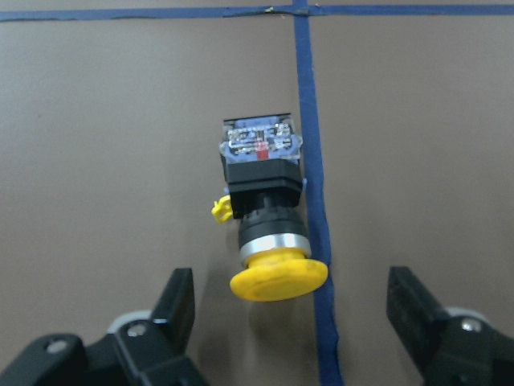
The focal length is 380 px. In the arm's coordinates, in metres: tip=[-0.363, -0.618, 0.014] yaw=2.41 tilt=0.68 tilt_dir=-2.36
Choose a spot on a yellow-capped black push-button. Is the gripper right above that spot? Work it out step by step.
Yellow-capped black push-button: at (270, 218)
Going straight down, the gripper lands at: (290, 282)
Error right in the image ≈ -0.008 m
Error up in the image ≈ 0.021 m
Image right, in the arm's axes = (cos(yaw), sin(yaw)) = (cos(2.41), sin(2.41)) = (-0.744, 0.668)
Image up, in the arm's axes = (-sin(yaw), cos(yaw)) = (-0.668, -0.744)
Move = error right · image right + error up · image up = -0.008 · (-0.744, 0.668) + 0.021 · (-0.668, -0.744) = (-0.008, -0.021) m
Goal = tip + move = (-0.363, -0.618) + (-0.008, -0.021) = (-0.371, -0.639) m
Distance to move = √((-0.008)² + (-0.021)²) = 0.022 m
Lined up (within 0.02 m)? 0.022 ≥ 0.02, so no
